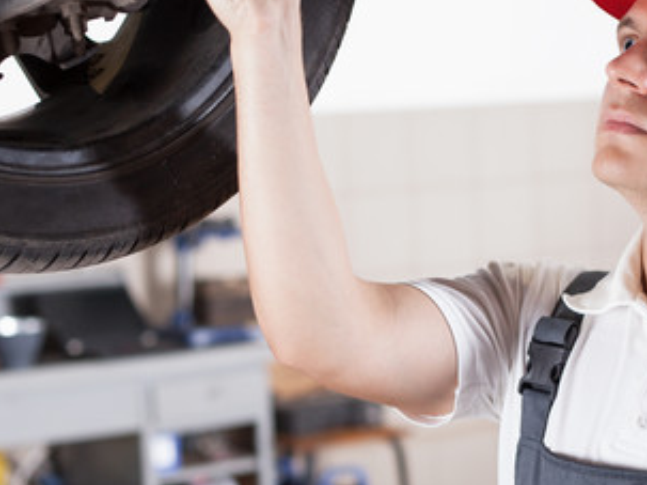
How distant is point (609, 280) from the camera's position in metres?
1.76

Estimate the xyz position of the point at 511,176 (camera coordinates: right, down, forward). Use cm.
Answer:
(75, -26, 671)

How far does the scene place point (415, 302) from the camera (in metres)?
1.74

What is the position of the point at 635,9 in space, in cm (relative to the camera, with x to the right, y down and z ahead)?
(31, -23, 168)

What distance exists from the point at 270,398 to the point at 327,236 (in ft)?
13.2

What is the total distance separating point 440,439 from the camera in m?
6.45

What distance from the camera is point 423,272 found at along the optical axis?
6528 millimetres

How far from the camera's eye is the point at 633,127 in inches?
63.3

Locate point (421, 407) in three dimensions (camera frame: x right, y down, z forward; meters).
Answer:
(0.11, 0.18, 1.80)

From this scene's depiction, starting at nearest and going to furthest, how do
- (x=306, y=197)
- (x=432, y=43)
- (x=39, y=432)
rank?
1. (x=306, y=197)
2. (x=39, y=432)
3. (x=432, y=43)

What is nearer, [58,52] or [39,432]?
[58,52]

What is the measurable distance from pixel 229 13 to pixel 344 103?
4742 millimetres

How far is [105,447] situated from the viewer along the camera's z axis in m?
5.50

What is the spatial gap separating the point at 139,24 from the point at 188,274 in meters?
4.08

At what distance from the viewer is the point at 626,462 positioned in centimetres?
161

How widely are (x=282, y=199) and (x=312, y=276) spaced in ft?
0.30

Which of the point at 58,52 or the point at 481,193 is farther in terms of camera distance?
the point at 481,193

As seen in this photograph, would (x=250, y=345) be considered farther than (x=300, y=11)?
Yes

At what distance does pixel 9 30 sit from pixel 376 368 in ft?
1.61

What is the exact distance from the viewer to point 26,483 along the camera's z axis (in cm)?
575

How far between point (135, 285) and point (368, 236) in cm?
96

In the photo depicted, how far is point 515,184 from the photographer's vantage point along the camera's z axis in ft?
22.0

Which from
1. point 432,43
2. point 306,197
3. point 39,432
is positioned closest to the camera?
point 306,197
